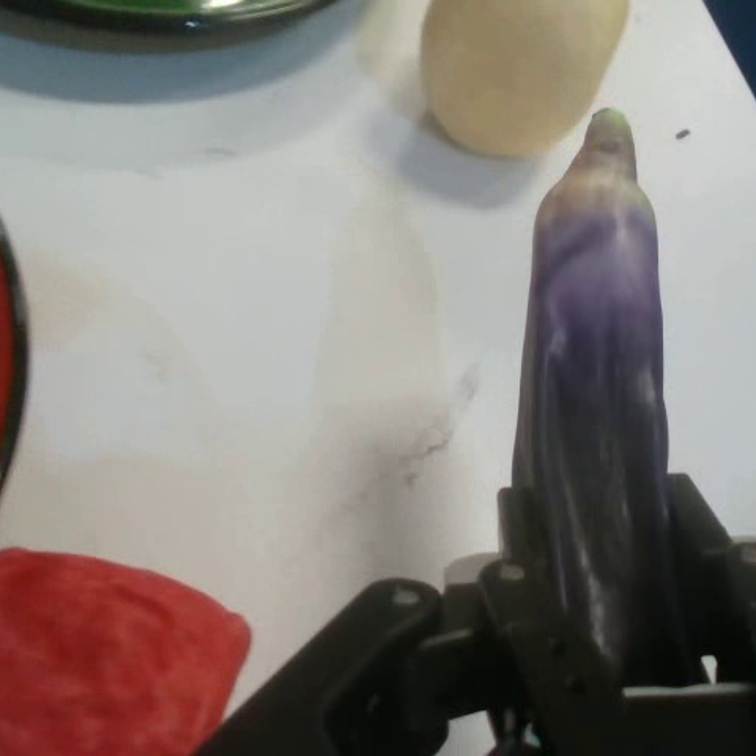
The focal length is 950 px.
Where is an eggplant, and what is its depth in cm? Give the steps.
Pixel: (592, 426)
Opposite edges: (519, 409), (662, 395)
Span in the image = sqrt((662 - 519)**2 + (409 - 395)**2) = 144 px
Real span ~ 2.6 cm
Distance from the camera = focal length * real span / span in the image = 950 * 2.6 / 144 = 17.2 cm
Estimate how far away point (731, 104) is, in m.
0.42
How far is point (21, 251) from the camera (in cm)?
29.7
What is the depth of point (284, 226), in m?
0.33
